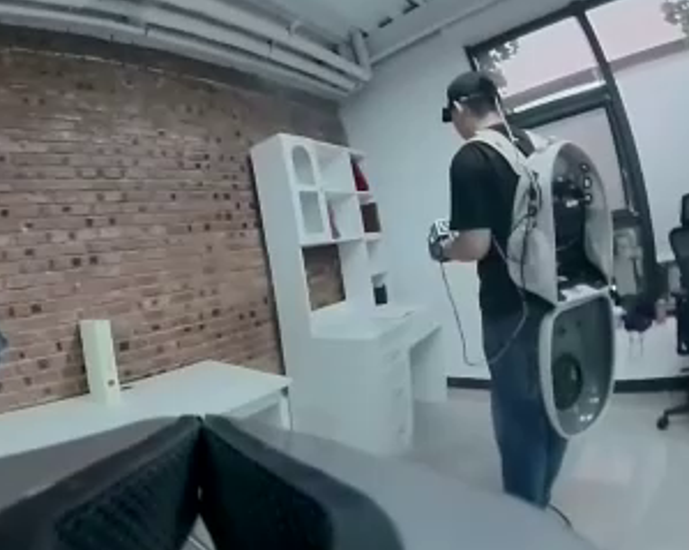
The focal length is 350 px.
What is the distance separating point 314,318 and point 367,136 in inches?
68.28

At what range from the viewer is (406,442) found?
208.0 centimetres

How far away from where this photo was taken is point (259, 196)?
205.8cm

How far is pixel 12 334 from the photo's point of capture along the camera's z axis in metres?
0.931

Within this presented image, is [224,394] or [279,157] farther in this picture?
[279,157]

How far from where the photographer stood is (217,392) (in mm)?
1241

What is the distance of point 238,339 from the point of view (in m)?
1.915

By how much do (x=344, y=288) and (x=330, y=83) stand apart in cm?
165.0

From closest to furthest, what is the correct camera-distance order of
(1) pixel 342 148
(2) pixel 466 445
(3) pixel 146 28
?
(3) pixel 146 28 < (2) pixel 466 445 < (1) pixel 342 148

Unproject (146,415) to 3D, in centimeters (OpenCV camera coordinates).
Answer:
(-62.9, 50.0, 100.7)

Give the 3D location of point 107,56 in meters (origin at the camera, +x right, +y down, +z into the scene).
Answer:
(-1.152, -1.182, 1.320)

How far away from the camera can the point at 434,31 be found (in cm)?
252.0

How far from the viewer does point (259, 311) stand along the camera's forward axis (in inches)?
81.22

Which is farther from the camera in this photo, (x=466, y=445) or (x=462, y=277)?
(x=462, y=277)

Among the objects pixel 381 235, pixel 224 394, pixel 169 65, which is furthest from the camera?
pixel 381 235

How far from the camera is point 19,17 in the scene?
0.882 m

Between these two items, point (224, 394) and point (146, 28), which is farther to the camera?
point (146, 28)

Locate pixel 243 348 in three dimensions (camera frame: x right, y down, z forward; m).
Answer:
(-0.559, 0.434, 1.942)

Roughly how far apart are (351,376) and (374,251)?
3.592ft

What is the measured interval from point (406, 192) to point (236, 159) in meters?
1.489

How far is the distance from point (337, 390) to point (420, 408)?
968 millimetres

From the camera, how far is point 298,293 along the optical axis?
1.981 meters

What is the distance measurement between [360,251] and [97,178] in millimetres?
1793
